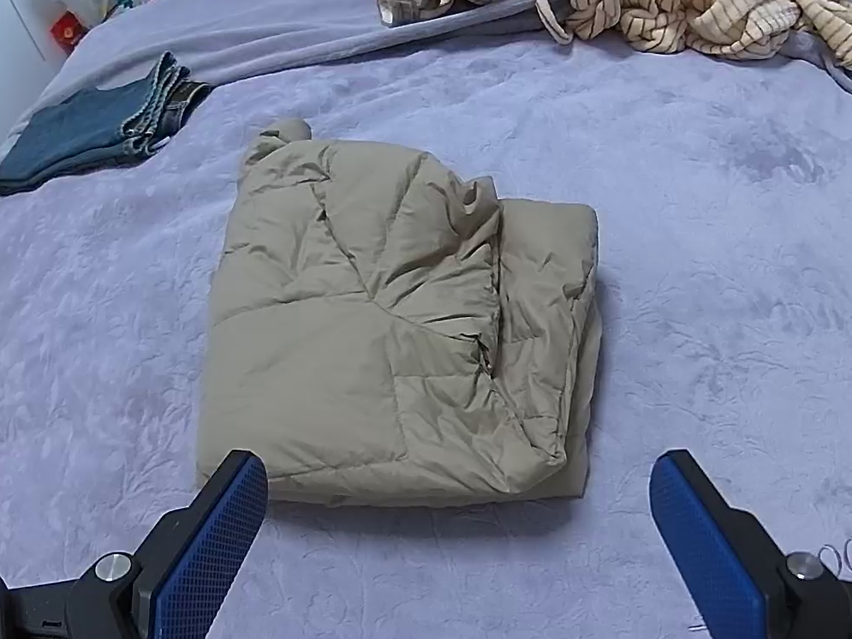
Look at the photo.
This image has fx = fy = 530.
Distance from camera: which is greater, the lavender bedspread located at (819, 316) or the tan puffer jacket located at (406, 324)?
The lavender bedspread is further.
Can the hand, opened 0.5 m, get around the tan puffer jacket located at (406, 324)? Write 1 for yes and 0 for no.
1
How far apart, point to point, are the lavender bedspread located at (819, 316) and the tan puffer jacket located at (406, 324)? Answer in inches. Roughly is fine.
15 in or so.
